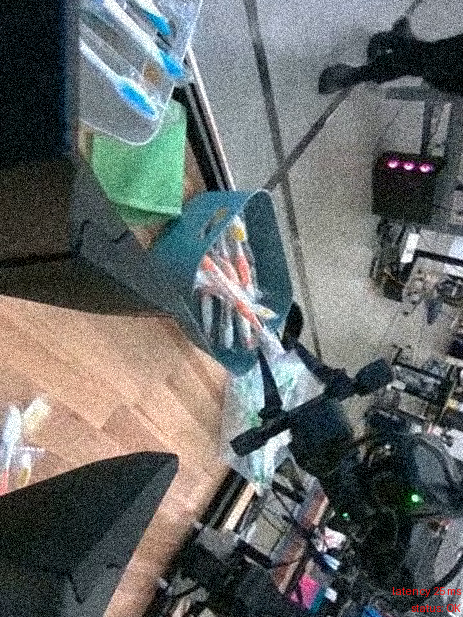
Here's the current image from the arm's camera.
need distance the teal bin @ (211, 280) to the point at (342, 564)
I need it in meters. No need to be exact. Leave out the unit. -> 1.60
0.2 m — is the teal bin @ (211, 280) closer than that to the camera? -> No.
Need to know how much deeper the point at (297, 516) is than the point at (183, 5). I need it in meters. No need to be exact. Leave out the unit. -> 1.33
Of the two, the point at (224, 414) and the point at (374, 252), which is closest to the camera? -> point at (224, 414)
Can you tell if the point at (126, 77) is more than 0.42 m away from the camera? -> No.
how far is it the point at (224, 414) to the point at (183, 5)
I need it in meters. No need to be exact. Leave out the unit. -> 0.53
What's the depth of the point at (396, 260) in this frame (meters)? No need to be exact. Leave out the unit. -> 4.26
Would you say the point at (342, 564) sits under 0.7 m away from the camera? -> No.
